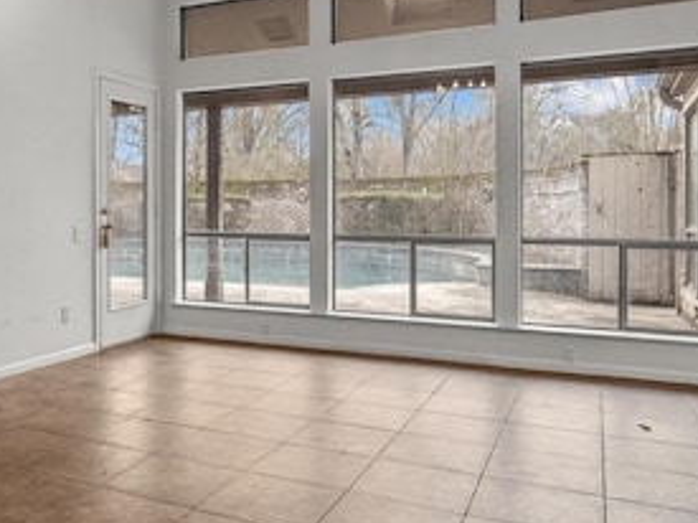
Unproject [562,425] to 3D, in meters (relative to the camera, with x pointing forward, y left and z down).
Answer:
(4.70, -1.15, 0.92)

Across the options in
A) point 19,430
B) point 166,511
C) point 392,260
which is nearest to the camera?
point 166,511

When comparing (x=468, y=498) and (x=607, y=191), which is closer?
(x=468, y=498)

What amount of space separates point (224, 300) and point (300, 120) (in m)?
1.84

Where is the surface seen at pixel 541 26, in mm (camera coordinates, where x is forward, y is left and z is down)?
(6102, -1402, -1805)

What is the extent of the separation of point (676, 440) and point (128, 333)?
4.24 m

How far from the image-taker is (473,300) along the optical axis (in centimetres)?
647

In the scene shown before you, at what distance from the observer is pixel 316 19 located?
6.56 metres

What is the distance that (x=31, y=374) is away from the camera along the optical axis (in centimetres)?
518

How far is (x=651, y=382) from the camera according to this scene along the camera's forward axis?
235 inches

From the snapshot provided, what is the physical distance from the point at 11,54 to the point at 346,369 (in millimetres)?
3437

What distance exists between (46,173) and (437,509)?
150 inches

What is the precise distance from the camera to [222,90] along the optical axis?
273 inches

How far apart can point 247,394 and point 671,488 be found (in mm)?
2397

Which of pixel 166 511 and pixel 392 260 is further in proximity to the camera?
pixel 392 260

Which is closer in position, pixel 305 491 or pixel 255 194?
pixel 305 491

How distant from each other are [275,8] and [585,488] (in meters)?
4.81

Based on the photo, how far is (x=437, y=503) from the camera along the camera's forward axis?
334 centimetres

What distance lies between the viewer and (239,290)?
707 cm

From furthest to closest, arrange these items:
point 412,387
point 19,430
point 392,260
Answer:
1. point 392,260
2. point 412,387
3. point 19,430

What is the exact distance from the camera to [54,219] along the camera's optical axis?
556 centimetres

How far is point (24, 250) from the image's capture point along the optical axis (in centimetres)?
520

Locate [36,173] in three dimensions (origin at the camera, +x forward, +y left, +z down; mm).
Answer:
(5332, 2371, -661)
